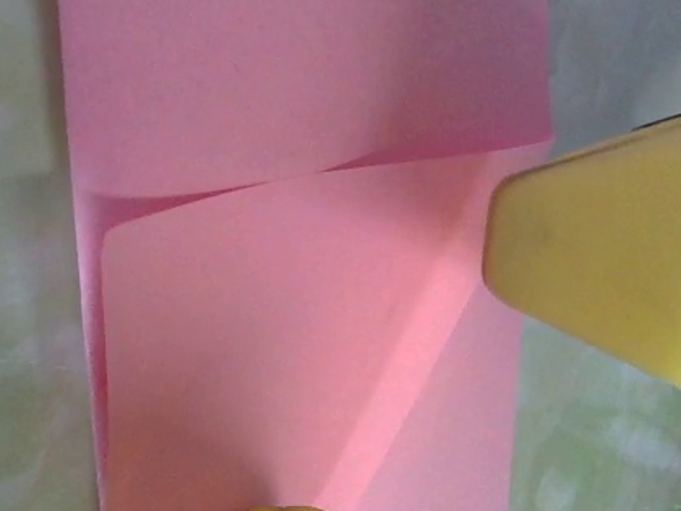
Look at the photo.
- At what distance from the camera does the spot at pixel (94, 135) appear?
- 64 mm
- How far is the spot at pixel (539, 510) from where the picture was taken?
- 163 mm
- Looking at this photo, would you say the spot at pixel (542, 188) is nearer to the camera than the spot at pixel (414, 213)? True or false?
- true
- Estimate the camera's range to the spot at pixel (256, 258).
- 82 mm
